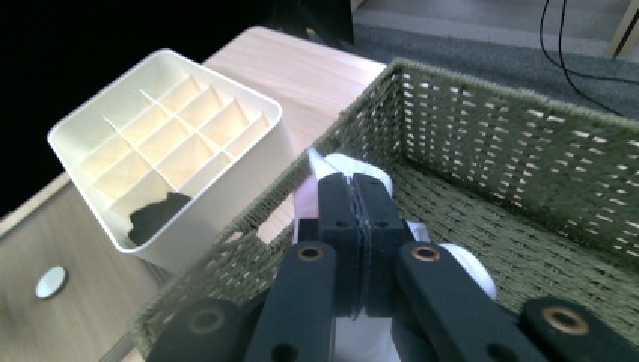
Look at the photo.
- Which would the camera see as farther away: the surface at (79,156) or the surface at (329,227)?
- the surface at (79,156)
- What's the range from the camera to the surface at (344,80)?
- 44.7 centimeters
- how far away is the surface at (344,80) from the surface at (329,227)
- 39.6 centimeters
